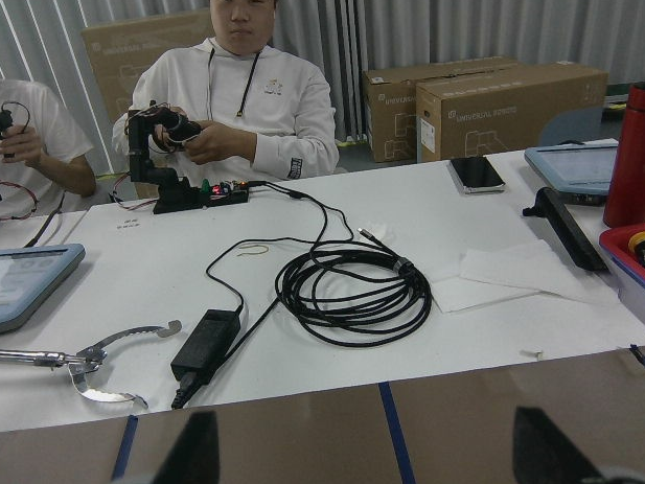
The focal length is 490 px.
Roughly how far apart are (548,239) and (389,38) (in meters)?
2.596

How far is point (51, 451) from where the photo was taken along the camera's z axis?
436mm

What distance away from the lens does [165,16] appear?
251.6 centimetres

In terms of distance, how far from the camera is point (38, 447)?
44.1 centimetres

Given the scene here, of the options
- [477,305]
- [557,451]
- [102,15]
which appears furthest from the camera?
[102,15]

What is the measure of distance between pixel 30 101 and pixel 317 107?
30.99 inches

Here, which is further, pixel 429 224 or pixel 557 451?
pixel 429 224

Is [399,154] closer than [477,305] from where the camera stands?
No

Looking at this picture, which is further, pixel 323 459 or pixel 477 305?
pixel 477 305

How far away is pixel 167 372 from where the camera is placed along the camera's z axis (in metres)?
0.613

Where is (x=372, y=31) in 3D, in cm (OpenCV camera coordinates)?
(31.0, -130.0, 301.0)

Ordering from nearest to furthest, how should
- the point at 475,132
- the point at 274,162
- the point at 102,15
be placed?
1. the point at 274,162
2. the point at 475,132
3. the point at 102,15

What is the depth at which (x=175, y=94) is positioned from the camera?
1.329m

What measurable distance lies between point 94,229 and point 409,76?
7.624 feet

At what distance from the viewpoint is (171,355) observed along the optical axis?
0.639 m

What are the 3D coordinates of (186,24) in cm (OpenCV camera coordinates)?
(-70.3, -112.6, 252.6)

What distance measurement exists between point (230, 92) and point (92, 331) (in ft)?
2.669

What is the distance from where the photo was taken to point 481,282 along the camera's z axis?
0.699 m

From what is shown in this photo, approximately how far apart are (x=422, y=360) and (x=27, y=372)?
0.514 meters

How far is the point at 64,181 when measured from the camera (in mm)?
1316

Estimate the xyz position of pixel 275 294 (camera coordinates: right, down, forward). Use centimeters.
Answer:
(-7.1, 7.9, 73.4)

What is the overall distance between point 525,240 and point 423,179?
0.299 m

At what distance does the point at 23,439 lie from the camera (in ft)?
1.480
